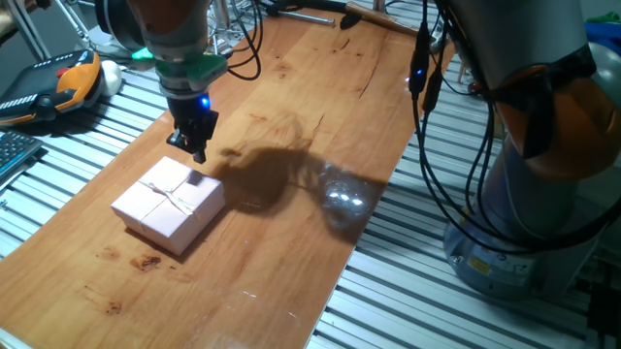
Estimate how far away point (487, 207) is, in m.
0.694
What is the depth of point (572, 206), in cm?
65.1
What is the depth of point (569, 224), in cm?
65.5
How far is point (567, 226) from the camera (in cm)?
65.6
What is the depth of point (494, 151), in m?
0.706
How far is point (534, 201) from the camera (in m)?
0.654
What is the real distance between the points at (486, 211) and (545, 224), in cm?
8.4
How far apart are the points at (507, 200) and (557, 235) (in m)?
0.086
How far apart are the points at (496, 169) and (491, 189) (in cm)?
3.3
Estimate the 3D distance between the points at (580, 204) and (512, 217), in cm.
9.8
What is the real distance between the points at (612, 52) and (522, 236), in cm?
27.6
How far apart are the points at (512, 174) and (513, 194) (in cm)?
3.1
